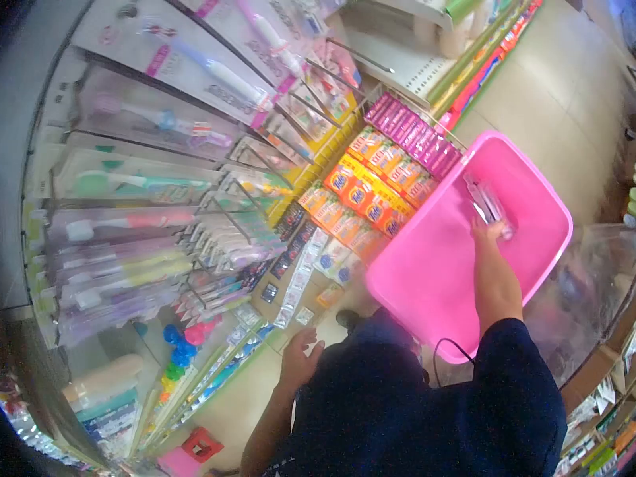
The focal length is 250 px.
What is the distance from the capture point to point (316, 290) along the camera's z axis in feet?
2.762

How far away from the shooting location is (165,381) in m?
0.716

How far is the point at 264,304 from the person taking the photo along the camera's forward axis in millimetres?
888

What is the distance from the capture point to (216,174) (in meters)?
0.302

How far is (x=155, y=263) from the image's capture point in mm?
257

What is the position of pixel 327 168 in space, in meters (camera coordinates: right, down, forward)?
(0.029, -0.228, 0.778)

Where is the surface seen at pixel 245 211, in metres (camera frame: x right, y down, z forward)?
(-0.165, -0.060, 0.538)

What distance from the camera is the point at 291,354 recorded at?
47.3 centimetres

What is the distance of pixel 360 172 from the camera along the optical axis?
0.689 metres

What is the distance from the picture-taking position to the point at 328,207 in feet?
2.501

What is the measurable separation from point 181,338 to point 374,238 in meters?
0.648

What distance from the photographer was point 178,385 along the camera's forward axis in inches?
29.48

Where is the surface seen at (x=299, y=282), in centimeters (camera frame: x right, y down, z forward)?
(-6.5, 15.2, 84.4)
